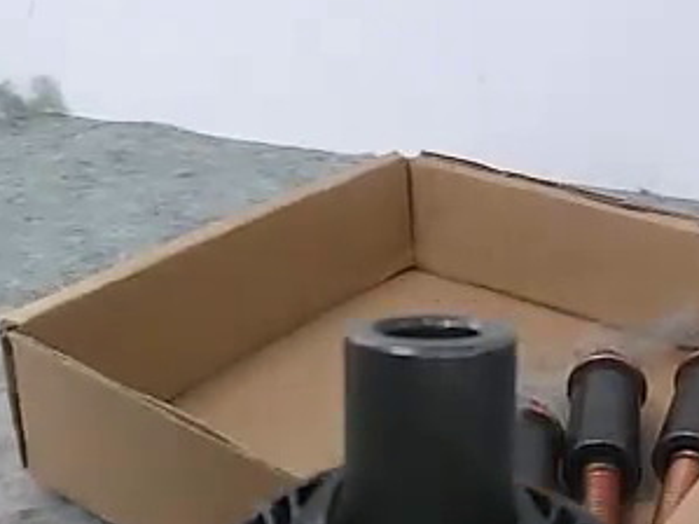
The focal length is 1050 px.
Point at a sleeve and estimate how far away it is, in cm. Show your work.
Position in the image: (426, 447)
Endpoints: (342, 493), (515, 493)
Size in pixels = 515 − 342 = 173 px
Actual size ≈ 1.9 cm
Distance from the camera = focal length × actual size / size in pixels = 1050 × 1.9 / 173 = 11.5 cm
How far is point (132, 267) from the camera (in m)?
0.26
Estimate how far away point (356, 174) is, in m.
0.33
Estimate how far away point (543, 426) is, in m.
0.25
